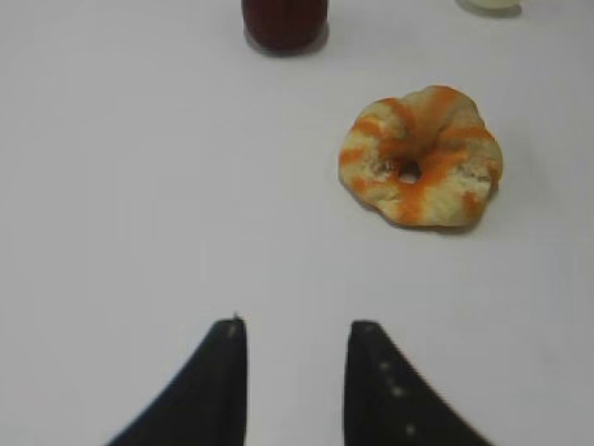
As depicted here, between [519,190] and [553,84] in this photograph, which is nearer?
[519,190]

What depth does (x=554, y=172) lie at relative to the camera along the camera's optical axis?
1.427 ft

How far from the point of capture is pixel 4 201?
15.22 inches

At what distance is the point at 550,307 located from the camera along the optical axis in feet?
1.219

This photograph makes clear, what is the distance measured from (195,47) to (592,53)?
0.319 metres

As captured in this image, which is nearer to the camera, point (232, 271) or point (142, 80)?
point (232, 271)

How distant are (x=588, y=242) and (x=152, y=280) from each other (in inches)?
10.50

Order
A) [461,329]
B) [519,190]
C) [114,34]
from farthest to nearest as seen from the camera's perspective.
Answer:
[114,34]
[519,190]
[461,329]

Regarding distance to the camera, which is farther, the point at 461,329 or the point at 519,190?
the point at 519,190

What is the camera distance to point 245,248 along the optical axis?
0.378 m

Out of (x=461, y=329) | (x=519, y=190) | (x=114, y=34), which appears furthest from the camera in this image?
(x=114, y=34)

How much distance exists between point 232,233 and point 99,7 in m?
0.255

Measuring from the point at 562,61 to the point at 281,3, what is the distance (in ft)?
0.760

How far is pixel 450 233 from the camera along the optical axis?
15.55 inches

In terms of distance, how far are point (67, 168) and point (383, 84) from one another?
0.773 feet

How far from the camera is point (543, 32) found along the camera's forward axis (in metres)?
0.531

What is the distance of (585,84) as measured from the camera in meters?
0.493

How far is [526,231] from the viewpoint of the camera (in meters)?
0.403

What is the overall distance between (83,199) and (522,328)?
0.889ft

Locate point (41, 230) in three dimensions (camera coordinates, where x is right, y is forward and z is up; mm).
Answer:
(-152, 376, -4)

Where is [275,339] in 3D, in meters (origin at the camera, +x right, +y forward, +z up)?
(-0.012, 0.344, -0.063)

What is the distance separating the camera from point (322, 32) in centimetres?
51.0

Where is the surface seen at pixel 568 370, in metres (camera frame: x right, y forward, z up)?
(0.146, 0.351, -0.079)
